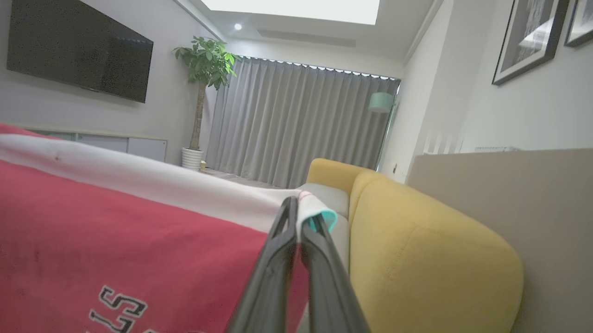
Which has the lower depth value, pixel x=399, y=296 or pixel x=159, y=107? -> Pixel x=399, y=296.
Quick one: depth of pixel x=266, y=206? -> About 0.4 feet.
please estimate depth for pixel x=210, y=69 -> About 11.0 feet.
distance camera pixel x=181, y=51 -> About 9.9 feet.
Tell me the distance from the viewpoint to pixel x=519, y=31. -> About 3.7 feet.
